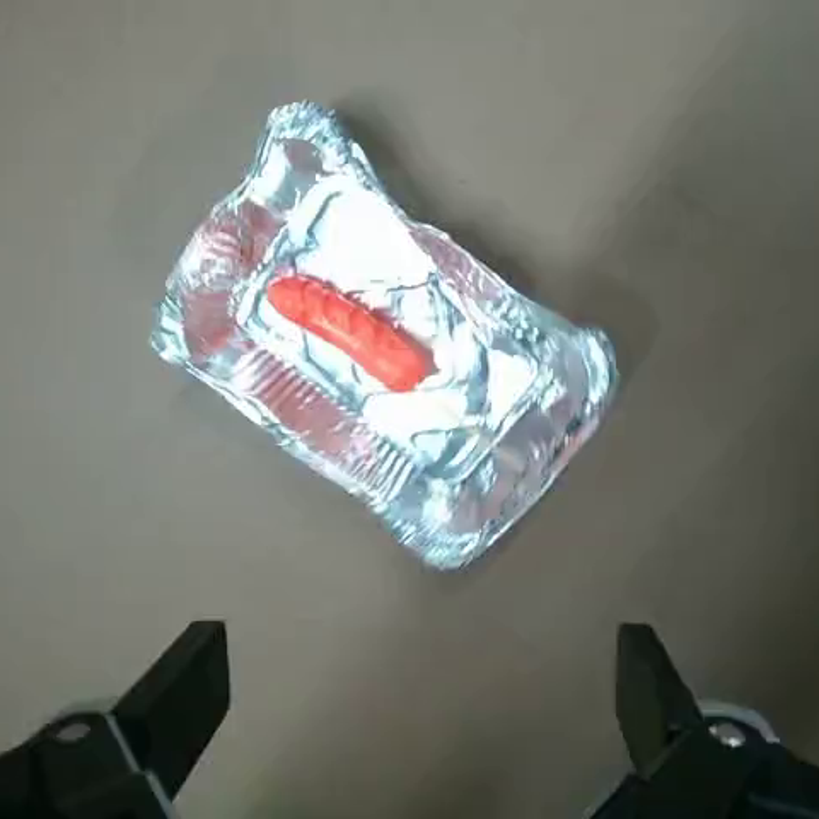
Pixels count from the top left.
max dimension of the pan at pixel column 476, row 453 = 0.225 m
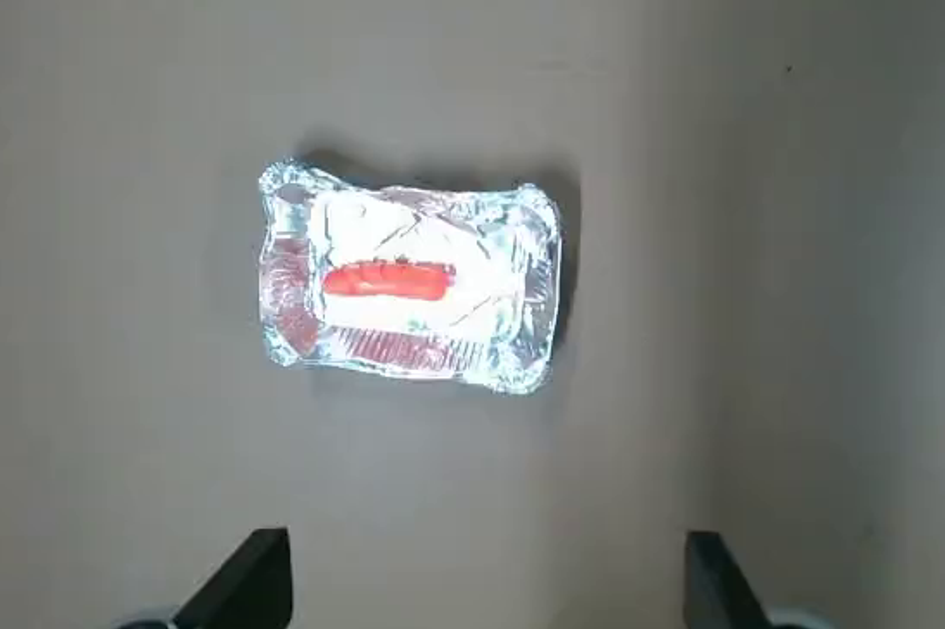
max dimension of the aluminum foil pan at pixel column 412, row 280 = 0.224 m
